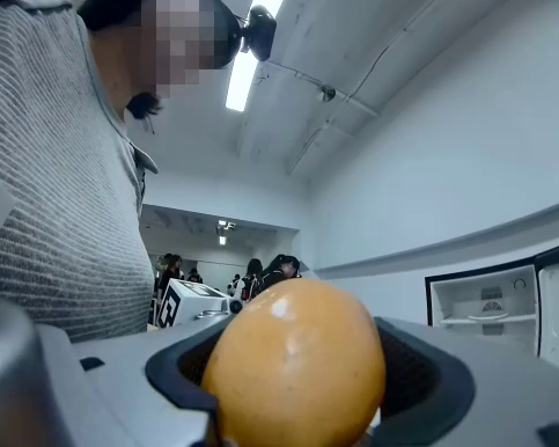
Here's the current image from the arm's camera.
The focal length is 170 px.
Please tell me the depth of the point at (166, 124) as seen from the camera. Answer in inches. 105.3 in.
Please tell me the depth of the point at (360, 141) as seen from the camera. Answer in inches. 82.7 in.
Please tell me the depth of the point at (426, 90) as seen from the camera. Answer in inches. 43.2 in.
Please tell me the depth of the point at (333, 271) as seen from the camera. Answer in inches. 94.2 in.
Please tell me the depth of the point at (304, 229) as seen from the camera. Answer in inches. 123.4 in.
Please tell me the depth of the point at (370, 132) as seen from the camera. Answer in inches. 75.1 in.
